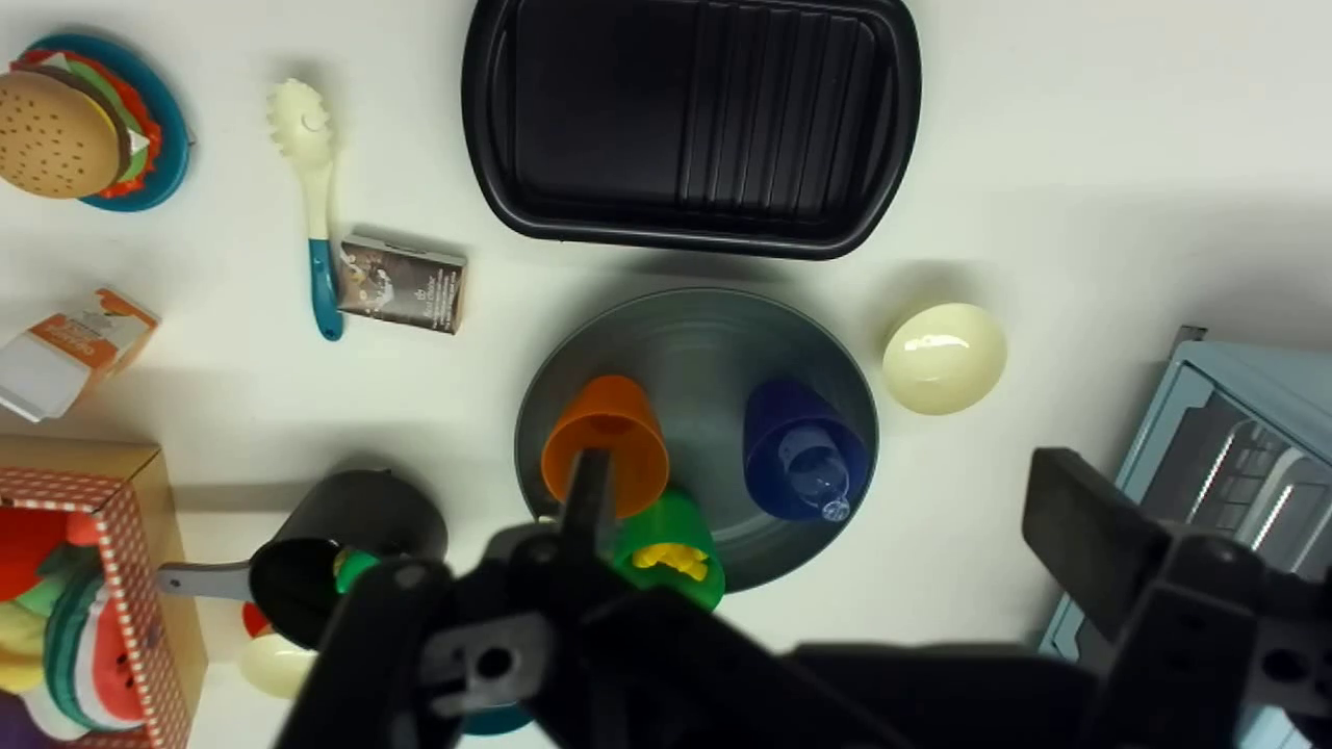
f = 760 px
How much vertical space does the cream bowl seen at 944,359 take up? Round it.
3 centimetres
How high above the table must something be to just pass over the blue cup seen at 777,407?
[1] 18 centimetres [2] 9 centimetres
2
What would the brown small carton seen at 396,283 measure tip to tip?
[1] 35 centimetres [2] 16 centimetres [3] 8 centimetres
3
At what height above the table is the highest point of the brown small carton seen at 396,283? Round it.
2 centimetres
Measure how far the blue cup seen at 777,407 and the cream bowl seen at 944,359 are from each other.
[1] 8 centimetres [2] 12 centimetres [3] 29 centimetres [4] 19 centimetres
2
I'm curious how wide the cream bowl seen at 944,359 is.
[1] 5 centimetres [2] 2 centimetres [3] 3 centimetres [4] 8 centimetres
4
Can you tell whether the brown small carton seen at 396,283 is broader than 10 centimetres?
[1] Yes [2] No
2
